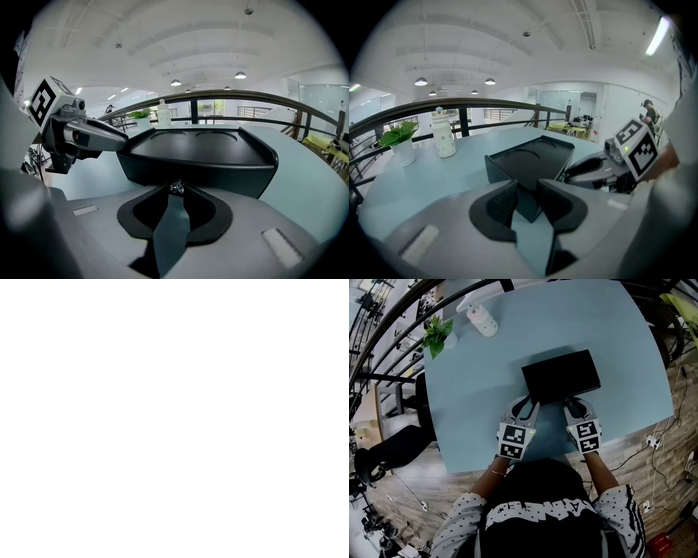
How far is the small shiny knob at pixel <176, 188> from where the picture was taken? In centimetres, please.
Approximately 10.4 cm.
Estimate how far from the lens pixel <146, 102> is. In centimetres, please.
It's about 88.6 cm away.
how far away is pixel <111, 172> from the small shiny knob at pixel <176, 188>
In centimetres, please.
Roughly 22.0 cm.
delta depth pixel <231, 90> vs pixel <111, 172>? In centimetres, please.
By about 33.2 cm.
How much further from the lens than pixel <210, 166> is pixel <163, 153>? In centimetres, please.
Pixel <163, 153> is farther by 3.3 cm.
